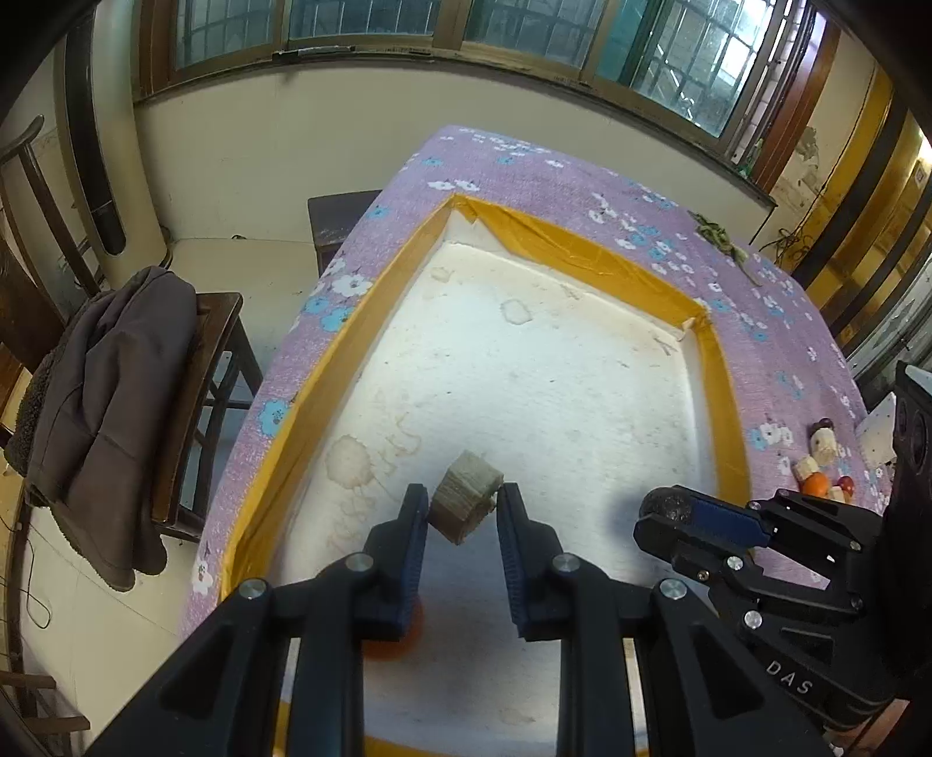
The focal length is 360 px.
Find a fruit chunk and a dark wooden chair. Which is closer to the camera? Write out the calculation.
Fruit chunk: pixel (466, 495), depth ≈ 10.7 cm
Dark wooden chair: pixel (189, 398), depth ≈ 43.0 cm
Compare the depths: 10.7 < 43.0
Closer: fruit chunk
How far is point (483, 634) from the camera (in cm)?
12.7
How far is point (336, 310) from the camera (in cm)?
20.8
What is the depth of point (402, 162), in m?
1.06
